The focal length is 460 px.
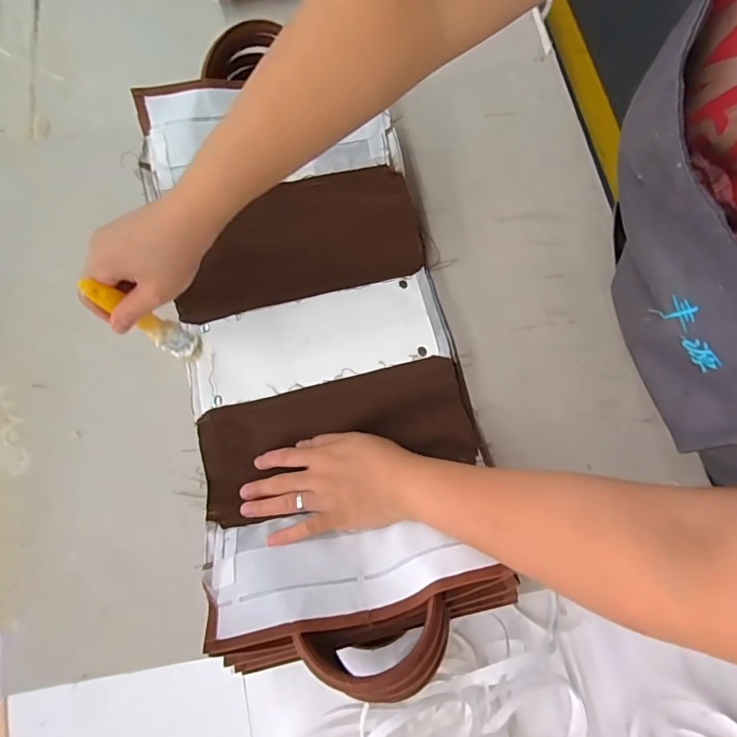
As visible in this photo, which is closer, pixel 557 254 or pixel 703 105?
pixel 703 105

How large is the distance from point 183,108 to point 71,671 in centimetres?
51.0

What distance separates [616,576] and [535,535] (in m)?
0.045

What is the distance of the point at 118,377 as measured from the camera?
46.6cm

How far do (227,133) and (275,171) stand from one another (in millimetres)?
38

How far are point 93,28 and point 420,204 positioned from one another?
1.491 feet

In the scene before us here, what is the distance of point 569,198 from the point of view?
1.631 feet

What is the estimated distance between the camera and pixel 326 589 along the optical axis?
34.9 centimetres

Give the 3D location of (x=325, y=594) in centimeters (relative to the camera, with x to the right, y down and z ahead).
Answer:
(-3.2, 16.8, 34.5)

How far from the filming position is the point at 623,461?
1.447 ft

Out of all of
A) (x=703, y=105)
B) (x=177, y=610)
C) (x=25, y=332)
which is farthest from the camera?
(x=25, y=332)

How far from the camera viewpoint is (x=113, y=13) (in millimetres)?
566

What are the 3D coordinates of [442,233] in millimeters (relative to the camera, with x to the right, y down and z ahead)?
(80, -146, 500)

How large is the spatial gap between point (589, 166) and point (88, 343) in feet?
1.820

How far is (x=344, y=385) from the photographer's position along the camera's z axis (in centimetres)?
43.3

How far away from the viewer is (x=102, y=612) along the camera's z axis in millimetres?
418

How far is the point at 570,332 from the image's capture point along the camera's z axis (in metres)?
0.471

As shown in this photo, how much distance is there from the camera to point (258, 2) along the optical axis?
0.565 meters

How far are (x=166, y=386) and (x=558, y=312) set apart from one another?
405mm

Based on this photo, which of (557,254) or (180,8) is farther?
(180,8)

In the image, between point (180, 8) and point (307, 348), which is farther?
point (180, 8)

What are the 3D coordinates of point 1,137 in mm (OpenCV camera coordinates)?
(-427, -269, 540)

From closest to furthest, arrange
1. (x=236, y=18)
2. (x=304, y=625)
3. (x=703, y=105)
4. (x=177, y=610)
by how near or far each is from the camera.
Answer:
(x=703, y=105) < (x=304, y=625) < (x=177, y=610) < (x=236, y=18)
